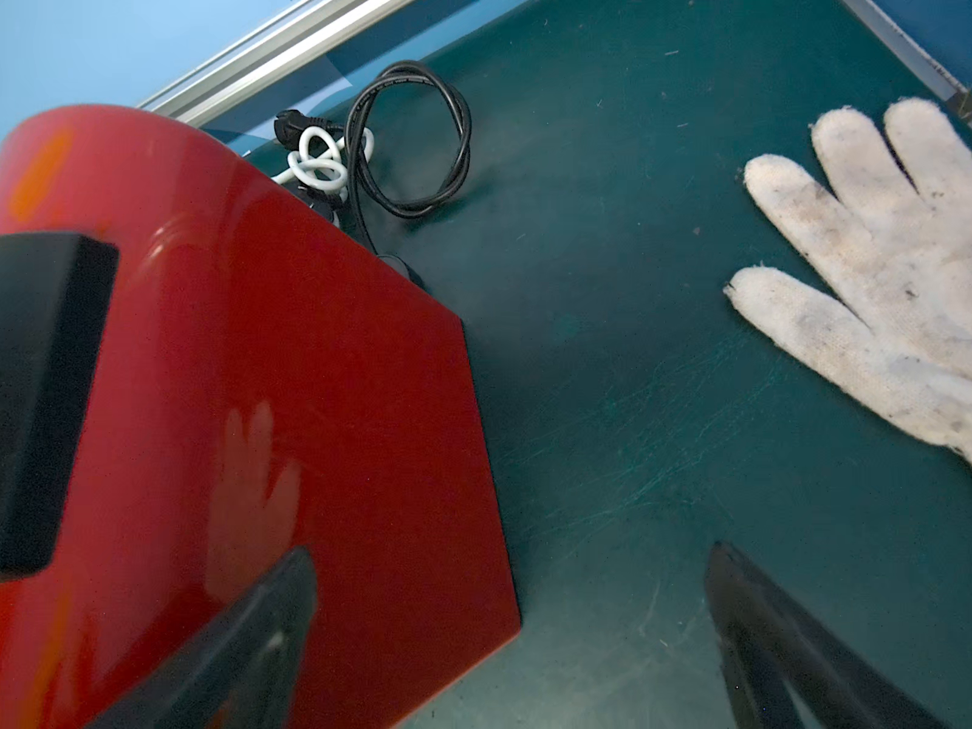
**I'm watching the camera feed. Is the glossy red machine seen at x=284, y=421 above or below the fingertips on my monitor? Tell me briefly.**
The glossy red machine seen at x=284, y=421 appears above the fingertips in the image.

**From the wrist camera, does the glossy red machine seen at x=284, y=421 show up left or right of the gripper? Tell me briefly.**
To center on the glossy red machine seen at x=284, y=421, the arm must translate left.

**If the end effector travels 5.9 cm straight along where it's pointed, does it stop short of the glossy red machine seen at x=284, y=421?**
no

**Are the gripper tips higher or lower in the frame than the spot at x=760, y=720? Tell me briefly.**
The gripper tips are higher in the frame.

